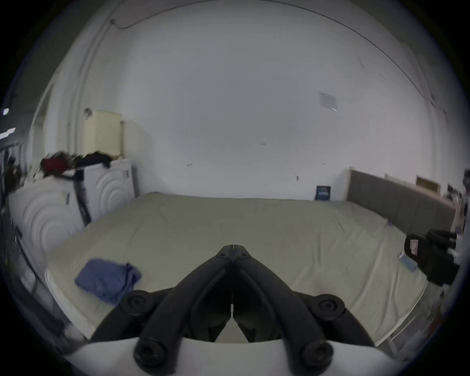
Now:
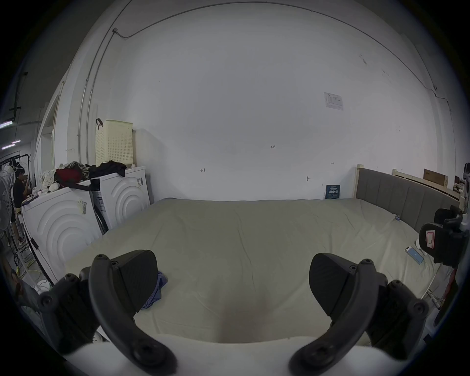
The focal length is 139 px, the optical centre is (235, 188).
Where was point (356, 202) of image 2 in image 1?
[347, 205]
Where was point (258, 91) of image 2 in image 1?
[251, 87]
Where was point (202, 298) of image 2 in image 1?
hidden
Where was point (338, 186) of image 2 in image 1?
[328, 188]
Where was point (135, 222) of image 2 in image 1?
[117, 215]
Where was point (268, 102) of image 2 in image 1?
[260, 98]
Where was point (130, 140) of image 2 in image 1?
[118, 131]
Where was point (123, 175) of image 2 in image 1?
[107, 167]
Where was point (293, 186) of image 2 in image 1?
[282, 186]
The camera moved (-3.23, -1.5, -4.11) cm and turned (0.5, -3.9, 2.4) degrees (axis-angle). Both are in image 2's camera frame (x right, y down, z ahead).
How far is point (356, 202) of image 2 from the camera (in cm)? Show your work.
Same point in image 1: (347, 205)
Lens distortion: too large to triangulate
Estimated depth: about 92.2 cm
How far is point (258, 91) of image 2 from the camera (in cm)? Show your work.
Same point in image 1: (251, 87)
Lens distortion: too large to triangulate
Estimated depth: about 103.4 cm
